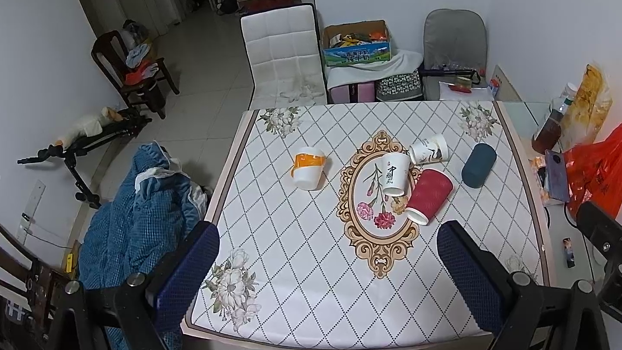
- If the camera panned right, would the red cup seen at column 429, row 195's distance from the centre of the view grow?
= no
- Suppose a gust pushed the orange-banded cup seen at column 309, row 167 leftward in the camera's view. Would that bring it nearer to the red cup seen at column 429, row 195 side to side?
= no
